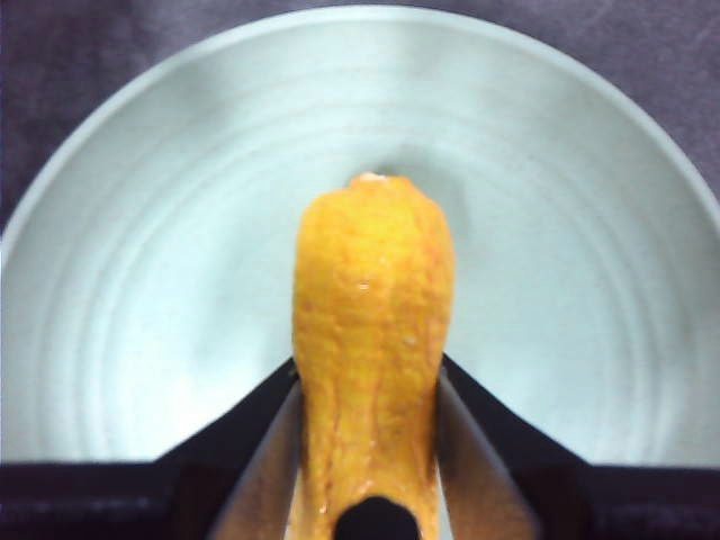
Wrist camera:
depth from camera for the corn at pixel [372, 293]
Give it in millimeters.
104
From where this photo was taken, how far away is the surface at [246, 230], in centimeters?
14.5
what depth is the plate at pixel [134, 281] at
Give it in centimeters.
14.3
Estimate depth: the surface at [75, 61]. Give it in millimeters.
147
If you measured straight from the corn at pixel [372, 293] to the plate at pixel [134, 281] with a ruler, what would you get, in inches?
3.0
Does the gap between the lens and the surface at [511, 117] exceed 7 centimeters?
Yes
